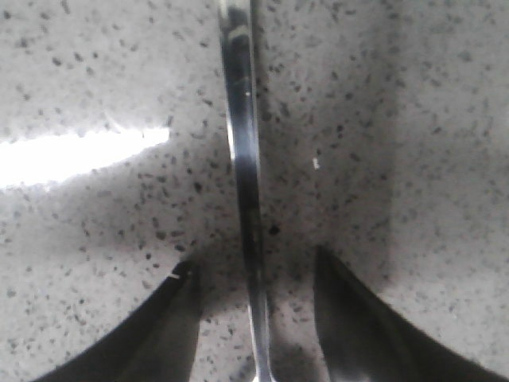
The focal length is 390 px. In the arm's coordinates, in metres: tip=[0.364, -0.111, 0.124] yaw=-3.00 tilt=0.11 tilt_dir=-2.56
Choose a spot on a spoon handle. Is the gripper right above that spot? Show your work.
Spoon handle: pixel (245, 183)
Going straight down, the gripper lands at: (258, 272)
Offset right in the picture ≈ -0.004 m
Offset up in the picture ≈ 0.031 m
Picture right, in the arm's axes = (cos(yaw), sin(yaw)) = (cos(-3.00), sin(-3.00)) = (-0.990, -0.141)
Picture up, in the arm's axes = (-sin(yaw), cos(yaw)) = (0.141, -0.990)
Move = offset right * picture right + offset up * picture up = -0.004 * (-0.990, -0.141) + 0.031 * (0.141, -0.990) = (0.008, -0.030) m
New position = tip + move = (0.364, -0.111) + (0.008, -0.030) = (0.372, -0.141) m
Distance to move = sqrt(0.008^2 + (-0.030)^2) = 0.031 m
Lined up (within 0.02 m)? 0.031 >= 0.02, so no
